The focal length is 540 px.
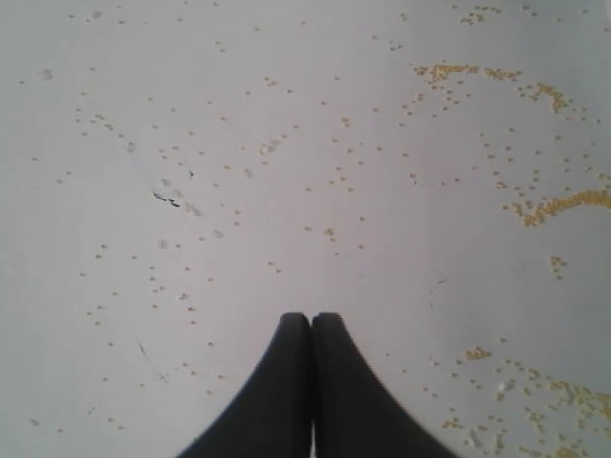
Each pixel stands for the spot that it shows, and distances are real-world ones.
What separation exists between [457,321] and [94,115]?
0.193 meters

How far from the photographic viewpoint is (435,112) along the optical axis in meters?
0.241

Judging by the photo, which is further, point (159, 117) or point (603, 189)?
point (159, 117)

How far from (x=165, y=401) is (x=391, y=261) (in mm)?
119

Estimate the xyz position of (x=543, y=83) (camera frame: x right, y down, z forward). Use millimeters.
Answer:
(105, -64, 237)

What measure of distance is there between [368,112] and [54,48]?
15.7 cm

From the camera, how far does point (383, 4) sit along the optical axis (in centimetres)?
24.7

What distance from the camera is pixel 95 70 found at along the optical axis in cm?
25.9

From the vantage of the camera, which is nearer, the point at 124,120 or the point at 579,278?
the point at 579,278

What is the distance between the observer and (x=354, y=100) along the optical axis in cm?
24.5

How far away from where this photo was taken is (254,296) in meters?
0.244

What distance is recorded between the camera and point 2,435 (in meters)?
0.253

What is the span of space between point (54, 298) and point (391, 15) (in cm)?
20.5

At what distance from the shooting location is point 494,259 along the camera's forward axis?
235mm

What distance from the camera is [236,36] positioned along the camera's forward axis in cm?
25.3

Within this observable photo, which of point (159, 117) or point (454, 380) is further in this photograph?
point (159, 117)

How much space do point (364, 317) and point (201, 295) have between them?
74mm

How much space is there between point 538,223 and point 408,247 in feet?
0.184

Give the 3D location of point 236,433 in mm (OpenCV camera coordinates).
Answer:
(-9, 27, 73)

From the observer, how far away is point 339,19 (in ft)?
0.816

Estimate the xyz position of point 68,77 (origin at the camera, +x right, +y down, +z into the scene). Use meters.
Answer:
(-0.115, -0.074, 0.260)
